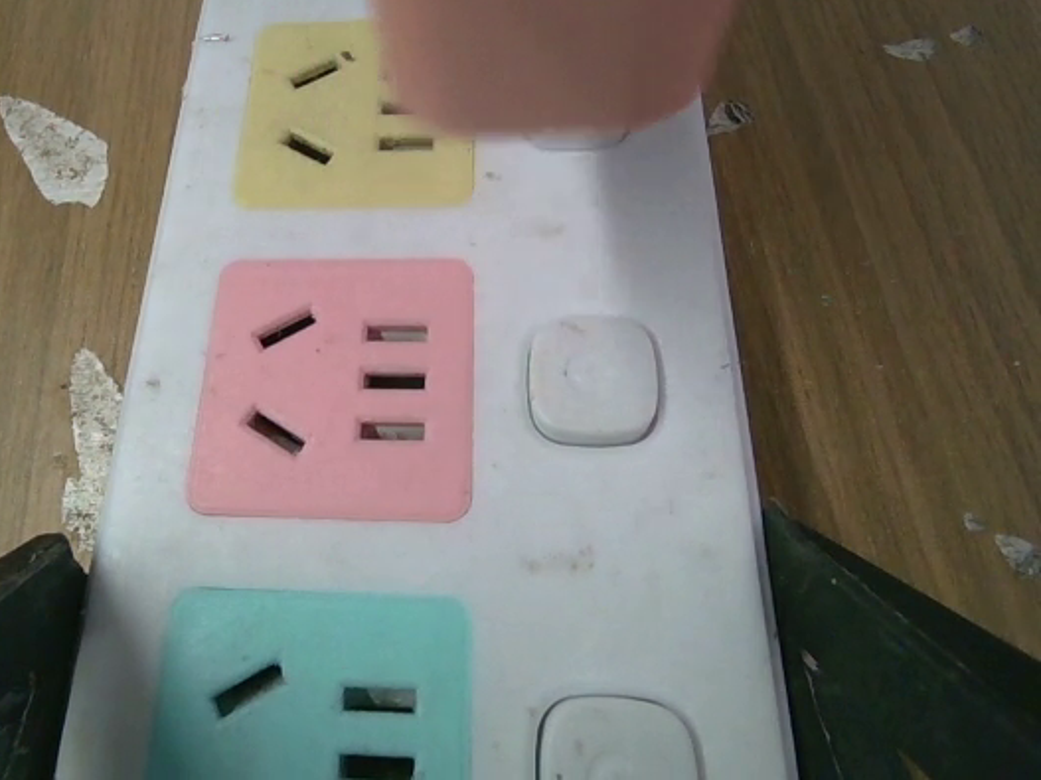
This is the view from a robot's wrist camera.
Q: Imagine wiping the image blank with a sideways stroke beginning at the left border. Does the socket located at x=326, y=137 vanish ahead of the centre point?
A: yes
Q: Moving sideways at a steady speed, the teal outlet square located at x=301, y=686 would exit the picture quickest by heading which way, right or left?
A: left
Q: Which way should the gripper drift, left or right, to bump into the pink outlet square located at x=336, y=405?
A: left
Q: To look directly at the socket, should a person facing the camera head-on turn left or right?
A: right
